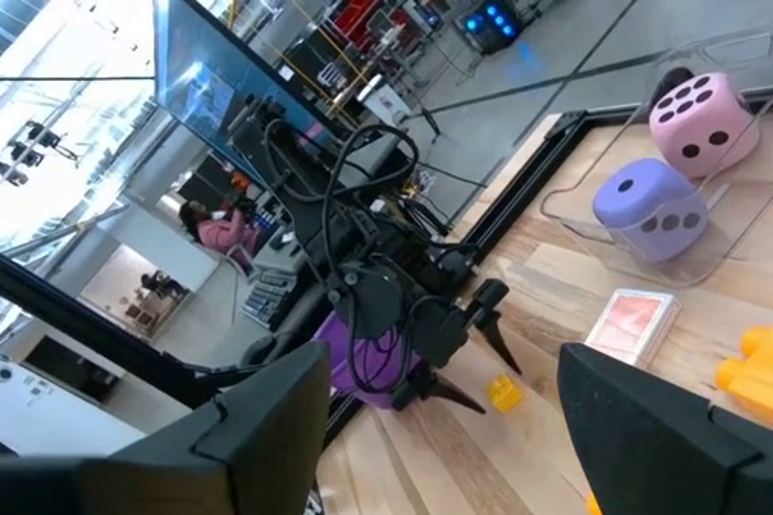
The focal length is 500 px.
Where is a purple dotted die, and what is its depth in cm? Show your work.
Pixel: (648, 203)
Edges: (616, 173), (688, 245)
Size in the image = √((688 - 616)² + (245 - 173)²) = 102 px
Physical size ≈ 10.3 cm
Distance = focal length × physical size / size in the image = 500 × 10.3 / 102 = 50.5 cm
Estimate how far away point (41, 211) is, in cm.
479.6
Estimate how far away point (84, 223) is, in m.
4.951
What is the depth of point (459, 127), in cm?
439.6
